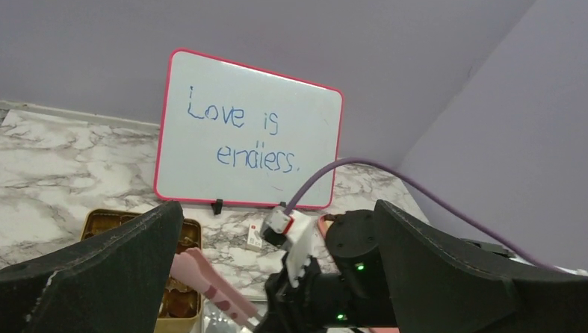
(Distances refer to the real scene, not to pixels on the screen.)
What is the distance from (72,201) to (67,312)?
1.980 feet

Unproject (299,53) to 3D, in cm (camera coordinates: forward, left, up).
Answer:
(78.6, -1.3, 27.6)

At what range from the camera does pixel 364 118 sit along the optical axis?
3.280 feet

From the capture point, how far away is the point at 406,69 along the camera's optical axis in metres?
0.911

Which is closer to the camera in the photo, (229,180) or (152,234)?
(152,234)

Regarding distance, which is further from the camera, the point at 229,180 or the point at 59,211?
the point at 229,180

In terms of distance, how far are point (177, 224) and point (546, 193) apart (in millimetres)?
936

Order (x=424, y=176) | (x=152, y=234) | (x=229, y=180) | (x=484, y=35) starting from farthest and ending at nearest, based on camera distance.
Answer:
(x=424, y=176) > (x=484, y=35) > (x=229, y=180) > (x=152, y=234)

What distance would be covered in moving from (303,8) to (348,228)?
585 mm

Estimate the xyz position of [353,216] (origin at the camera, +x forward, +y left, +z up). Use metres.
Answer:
(0.299, -0.055, -0.046)

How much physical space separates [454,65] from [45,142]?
1050 mm

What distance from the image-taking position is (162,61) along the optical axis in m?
0.710

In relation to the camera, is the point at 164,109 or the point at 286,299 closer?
the point at 286,299

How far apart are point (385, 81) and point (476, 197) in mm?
432

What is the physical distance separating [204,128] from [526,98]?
83.2 centimetres

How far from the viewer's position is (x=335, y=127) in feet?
2.658

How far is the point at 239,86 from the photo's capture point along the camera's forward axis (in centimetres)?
68.8

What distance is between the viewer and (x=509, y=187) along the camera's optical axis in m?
0.865

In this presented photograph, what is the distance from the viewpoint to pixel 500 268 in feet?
0.237

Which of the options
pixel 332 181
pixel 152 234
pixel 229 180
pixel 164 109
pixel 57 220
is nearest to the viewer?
pixel 152 234

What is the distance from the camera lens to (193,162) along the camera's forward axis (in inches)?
25.66

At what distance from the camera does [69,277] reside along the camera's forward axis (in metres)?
0.072

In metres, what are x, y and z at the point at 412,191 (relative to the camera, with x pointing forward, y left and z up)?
(1.130, -0.415, -0.087)
